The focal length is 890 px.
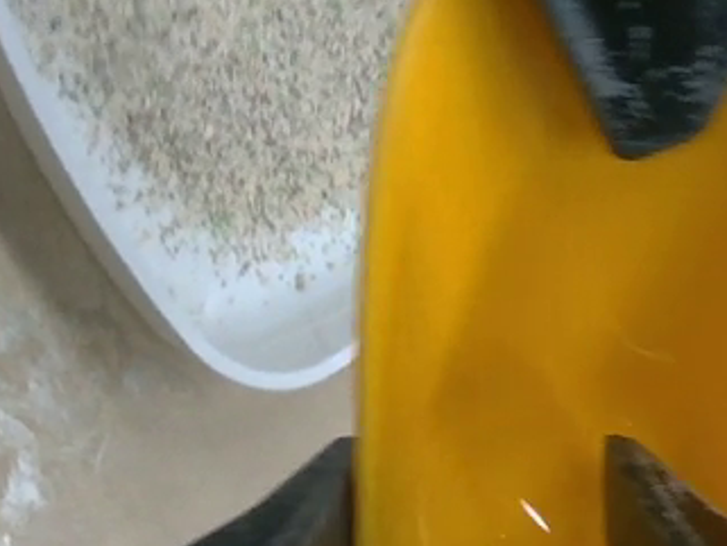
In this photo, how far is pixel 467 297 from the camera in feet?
0.411

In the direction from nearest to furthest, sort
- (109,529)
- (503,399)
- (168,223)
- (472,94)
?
(472,94) → (503,399) → (109,529) → (168,223)

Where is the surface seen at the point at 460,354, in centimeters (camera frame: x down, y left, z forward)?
(1.2, -1.4, 12.8)

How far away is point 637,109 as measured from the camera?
0.348 feet

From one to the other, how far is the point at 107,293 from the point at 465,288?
367 mm

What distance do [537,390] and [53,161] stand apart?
315 mm

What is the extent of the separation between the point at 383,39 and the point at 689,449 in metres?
0.502

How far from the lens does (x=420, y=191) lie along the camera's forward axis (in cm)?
11.2

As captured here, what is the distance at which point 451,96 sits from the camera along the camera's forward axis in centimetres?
10.9

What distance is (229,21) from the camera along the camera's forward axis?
0.524m

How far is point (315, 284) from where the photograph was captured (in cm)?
53.7

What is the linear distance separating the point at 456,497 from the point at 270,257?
39.8cm

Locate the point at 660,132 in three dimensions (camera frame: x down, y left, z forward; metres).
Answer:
(-0.017, -0.037, 0.108)

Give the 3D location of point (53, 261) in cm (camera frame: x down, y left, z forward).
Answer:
(-0.4, 14.6, 45.1)

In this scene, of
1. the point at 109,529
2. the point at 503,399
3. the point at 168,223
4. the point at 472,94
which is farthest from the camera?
the point at 168,223

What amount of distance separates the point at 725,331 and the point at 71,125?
40.2cm

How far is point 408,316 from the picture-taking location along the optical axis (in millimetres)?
119

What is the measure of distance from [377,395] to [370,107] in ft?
1.559

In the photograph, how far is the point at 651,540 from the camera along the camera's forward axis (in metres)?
0.099

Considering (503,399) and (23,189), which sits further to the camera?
(23,189)

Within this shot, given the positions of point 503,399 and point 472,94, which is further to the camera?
point 503,399

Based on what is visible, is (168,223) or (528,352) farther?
(168,223)

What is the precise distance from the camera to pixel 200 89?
0.507 meters
